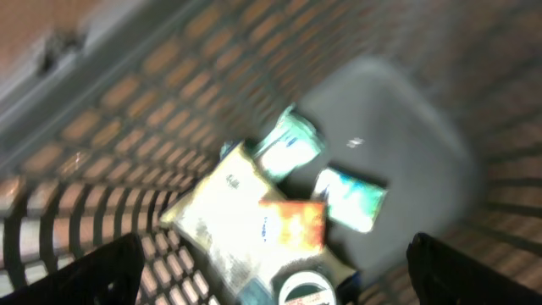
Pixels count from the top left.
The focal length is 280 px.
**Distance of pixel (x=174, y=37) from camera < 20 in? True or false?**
True.

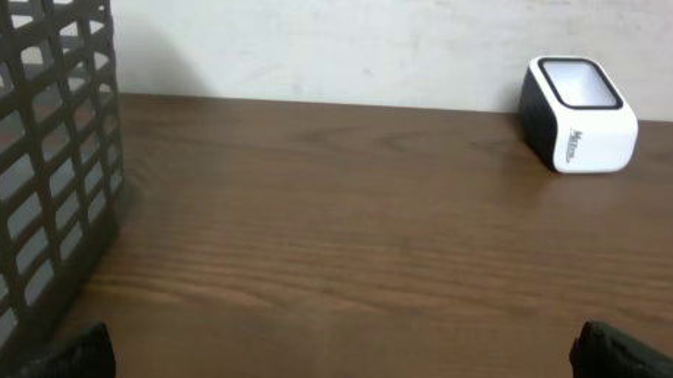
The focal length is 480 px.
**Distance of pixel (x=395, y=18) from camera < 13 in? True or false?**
False.

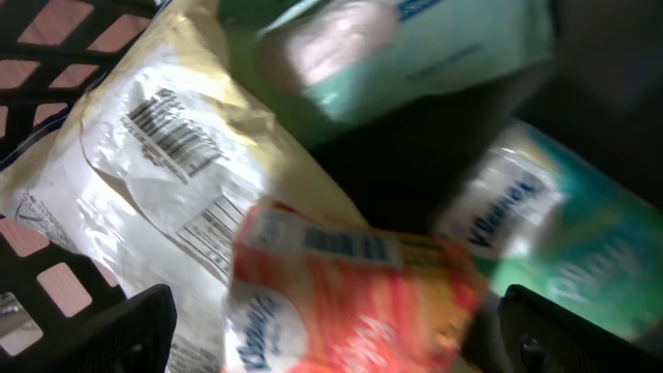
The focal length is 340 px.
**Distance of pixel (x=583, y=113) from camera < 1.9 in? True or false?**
False.

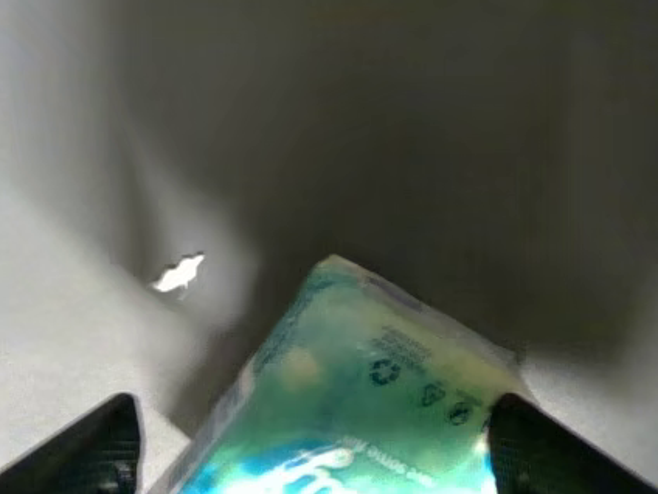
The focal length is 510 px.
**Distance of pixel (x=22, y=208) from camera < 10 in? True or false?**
True.

